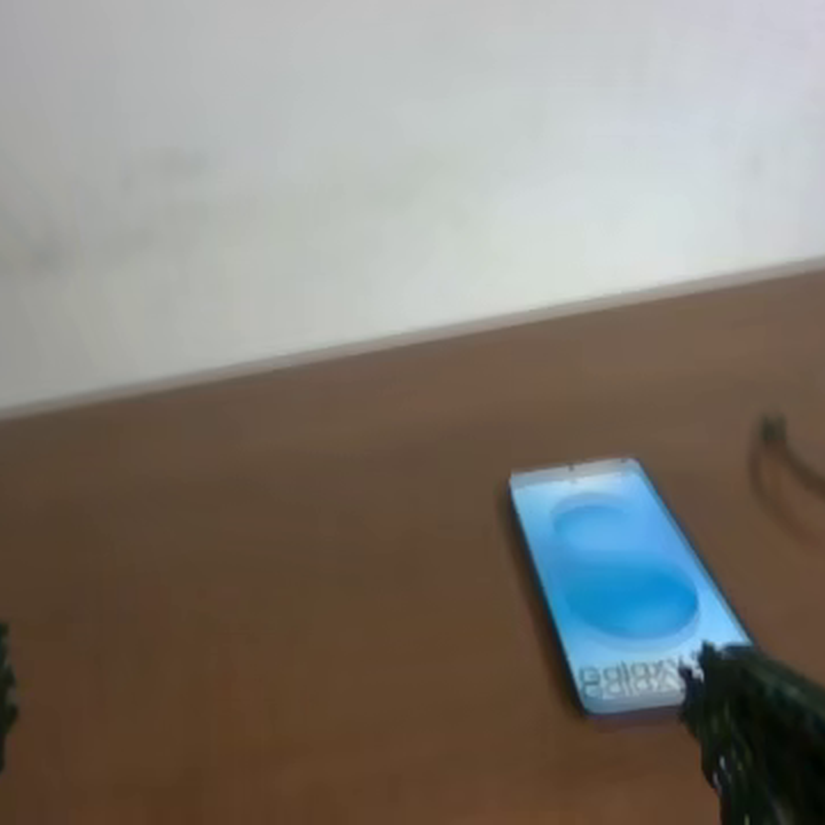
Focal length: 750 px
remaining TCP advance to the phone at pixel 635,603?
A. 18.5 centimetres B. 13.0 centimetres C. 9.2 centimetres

A. 18.5 centimetres

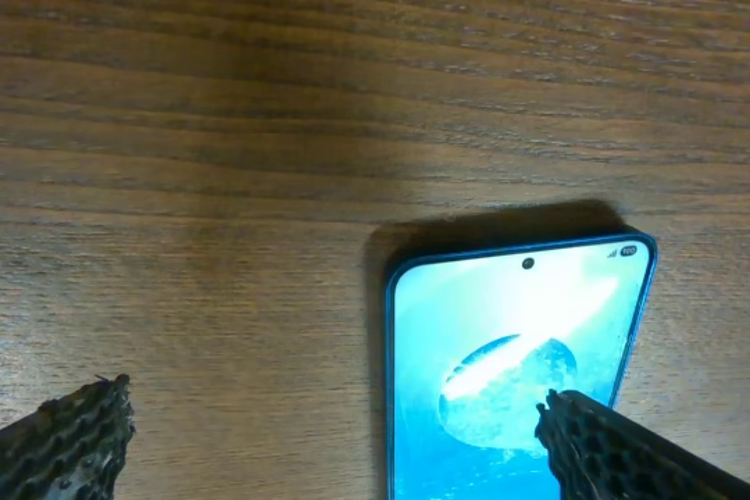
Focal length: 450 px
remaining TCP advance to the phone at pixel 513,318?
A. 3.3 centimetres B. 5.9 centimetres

A. 3.3 centimetres

